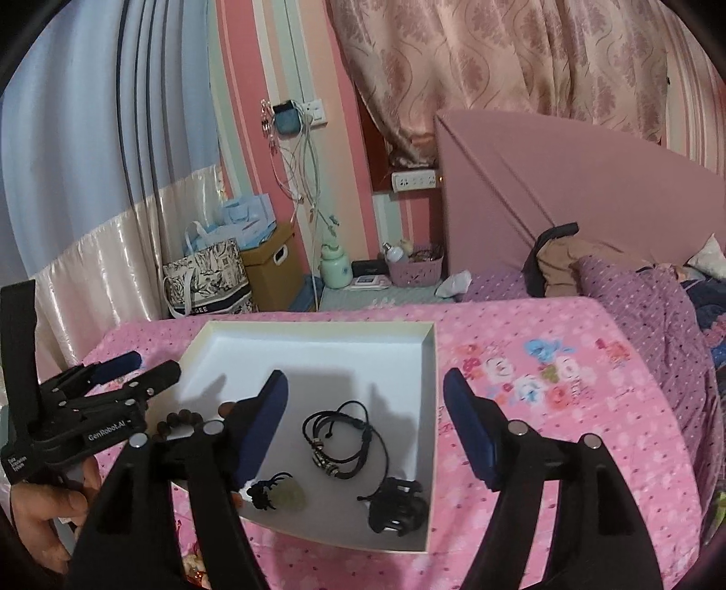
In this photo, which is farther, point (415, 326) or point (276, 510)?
point (415, 326)

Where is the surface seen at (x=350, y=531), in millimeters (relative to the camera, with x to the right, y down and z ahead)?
(-10, 188, 167)

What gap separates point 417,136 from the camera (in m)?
0.81

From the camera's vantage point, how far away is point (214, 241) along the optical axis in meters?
0.80

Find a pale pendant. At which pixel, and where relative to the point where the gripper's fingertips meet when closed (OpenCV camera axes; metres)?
(291,499), offset (-0.063, 0.137, 0.059)

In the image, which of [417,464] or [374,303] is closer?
[417,464]

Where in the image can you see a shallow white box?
(429, 363)

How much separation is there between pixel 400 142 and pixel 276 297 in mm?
642

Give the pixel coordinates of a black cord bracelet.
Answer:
[345, 440]

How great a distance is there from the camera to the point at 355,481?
0.676 ft

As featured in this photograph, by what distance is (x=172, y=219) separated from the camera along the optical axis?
0.69 meters

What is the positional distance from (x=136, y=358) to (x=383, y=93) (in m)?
0.84

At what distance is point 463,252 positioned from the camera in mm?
828

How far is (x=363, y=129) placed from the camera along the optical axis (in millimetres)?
782

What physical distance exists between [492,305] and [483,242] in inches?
20.28

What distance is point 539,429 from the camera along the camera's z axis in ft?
0.66

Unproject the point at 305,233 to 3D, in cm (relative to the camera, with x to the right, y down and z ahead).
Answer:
(-22.1, -24.0, 102.2)

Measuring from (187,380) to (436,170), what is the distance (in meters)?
0.85

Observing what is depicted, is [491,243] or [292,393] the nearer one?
[292,393]

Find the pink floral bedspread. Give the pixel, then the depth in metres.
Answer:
(567, 409), 0.208 metres

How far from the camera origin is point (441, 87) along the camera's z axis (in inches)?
25.62
